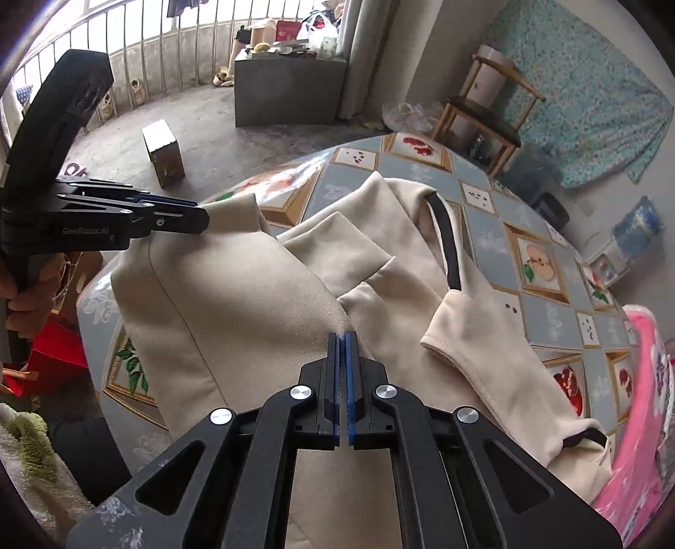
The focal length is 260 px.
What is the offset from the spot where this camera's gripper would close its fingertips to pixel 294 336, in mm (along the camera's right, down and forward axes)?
(-30, -2, 15)

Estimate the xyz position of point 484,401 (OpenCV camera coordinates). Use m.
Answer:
(0.112, 0.100, 0.168)

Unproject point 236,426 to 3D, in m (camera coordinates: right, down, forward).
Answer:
(-0.032, 0.044, 0.063)

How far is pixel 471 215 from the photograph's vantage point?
341 mm

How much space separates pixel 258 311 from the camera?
0.491ft

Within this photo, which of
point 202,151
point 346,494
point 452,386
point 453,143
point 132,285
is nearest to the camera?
point 346,494

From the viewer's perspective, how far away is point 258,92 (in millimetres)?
1032

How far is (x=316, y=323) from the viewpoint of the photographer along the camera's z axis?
0.14m

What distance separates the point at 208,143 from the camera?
3.481 ft

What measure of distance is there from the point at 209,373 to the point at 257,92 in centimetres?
139.2

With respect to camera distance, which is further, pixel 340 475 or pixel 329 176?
pixel 329 176

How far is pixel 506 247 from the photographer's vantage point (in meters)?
0.32

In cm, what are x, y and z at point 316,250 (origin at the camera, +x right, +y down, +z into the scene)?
(-2.4, -2.3, 22.2)

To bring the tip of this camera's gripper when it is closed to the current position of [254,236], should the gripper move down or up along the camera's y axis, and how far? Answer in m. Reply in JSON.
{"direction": "up", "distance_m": 0.067}

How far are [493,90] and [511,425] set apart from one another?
72.30 inches

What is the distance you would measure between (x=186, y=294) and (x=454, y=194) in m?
0.38

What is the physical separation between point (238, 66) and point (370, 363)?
140.2 cm

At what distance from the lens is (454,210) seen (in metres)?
0.34

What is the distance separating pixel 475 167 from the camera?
1.423 feet

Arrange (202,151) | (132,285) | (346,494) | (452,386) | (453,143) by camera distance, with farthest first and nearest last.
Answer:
(453,143)
(202,151)
(452,386)
(132,285)
(346,494)

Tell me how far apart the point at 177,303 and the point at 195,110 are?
179.7cm

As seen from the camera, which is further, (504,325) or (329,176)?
(329,176)

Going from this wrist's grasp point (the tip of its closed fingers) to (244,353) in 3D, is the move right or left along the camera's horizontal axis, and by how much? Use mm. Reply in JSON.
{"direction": "left", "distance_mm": 63}

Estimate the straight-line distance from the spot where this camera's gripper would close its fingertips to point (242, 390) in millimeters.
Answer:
71

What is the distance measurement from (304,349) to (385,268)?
0.356 feet

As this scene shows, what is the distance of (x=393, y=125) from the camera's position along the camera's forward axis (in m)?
1.35

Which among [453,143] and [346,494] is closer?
[346,494]
